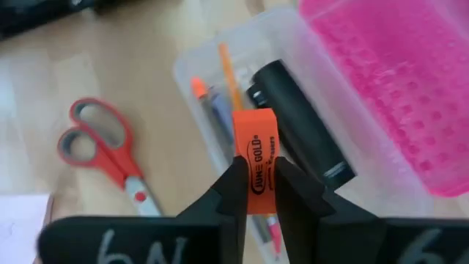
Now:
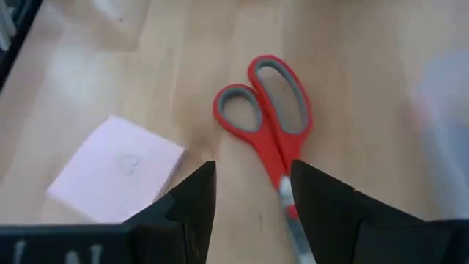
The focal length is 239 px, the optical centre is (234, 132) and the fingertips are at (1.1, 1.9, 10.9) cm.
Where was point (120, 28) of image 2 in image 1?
out of view
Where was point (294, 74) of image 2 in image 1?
[107, 105]
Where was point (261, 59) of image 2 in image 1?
[77, 103]
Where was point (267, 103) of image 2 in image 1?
[95, 132]
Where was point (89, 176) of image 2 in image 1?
out of view
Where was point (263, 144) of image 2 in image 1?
[104, 163]
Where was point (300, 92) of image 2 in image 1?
[114, 116]
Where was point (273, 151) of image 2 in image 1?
[112, 165]
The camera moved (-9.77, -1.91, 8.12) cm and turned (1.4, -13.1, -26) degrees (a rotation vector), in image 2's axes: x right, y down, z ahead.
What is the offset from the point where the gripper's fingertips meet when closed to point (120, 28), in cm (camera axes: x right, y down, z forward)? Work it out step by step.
Match in image 1: out of view, so can't triangulate
Depth ≈ 24.6 cm
Right of the camera = (x - centre x) × depth / focal length = (120 - 234) × 24.6 / 239 = -11.7 cm
Down from the camera = (y - centre y) × depth / focal length = (28 - 132) × 24.6 / 239 = -10.7 cm
From the fingertips = (right, down, depth) - fingertips = (-11.7, -10.7, 24.6) - (1.1, 1.9, 10.9) = (-12.8, -12.6, 13.7) cm
Between the fingers? no
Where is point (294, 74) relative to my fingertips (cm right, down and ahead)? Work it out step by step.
Match in image 1: (107, 105)
Lens distortion: small
Corrected for the turn = (107, 105) rotated by (-1.4, 13.1, 26) degrees = (190, 76)
Disparity in x = 190 - 294 = -104 px
Pixels from centre = 190 - 234 = -44 px
Depth = (focal length × move right - pixels from centre × move ahead) / disparity = (239 × (-9.77) - (-44) × 8.12) / (-104) = (-2335.03 - (-357.28)) / (-104) = -1977.75 / (-104) = 19.0 cm
Right of the camera = (x - centre x) × depth / focal length = (294 - 234) × 19.0 / 239 = 4.8 cm
Down from the camera = (y - centre y) × depth / focal length = (74 - 132) × 19.0 / 239 = -4.6 cm
From the fingertips = (right, down, depth) - fingertips = (4.8, -4.6, 19.0) - (1.1, 1.9, 10.9) = (3.7, -6.5, 8.1) cm
Between the fingers? no
